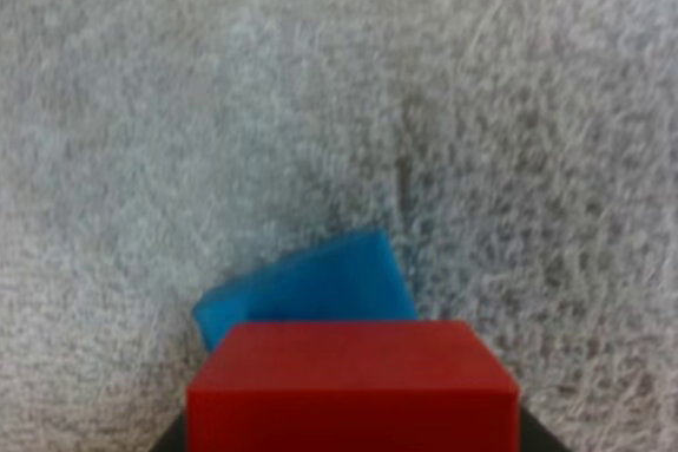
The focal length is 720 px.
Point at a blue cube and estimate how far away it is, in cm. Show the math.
Pixel: (307, 286)
Edge pixels: (198, 305), (400, 272)
Size in pixels = sqrt((400 - 198)^2 + (305 - 272)^2) = 205 px
Physical size ≈ 3.8 cm
Distance from the camera = focal length * physical size / size in pixels = 720 * 3.8 / 205 = 13.3 cm
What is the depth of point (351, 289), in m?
0.131
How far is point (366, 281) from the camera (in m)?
0.131
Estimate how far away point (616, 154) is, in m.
0.169
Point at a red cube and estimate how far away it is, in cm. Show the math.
Pixel: (354, 423)
Edge pixels: (188, 424), (518, 424)
Size in pixels = 518 - 188 = 330 px
Physical size ≈ 3.8 cm
Distance from the camera = focal length * physical size / size in pixels = 720 * 3.8 / 330 = 8.3 cm
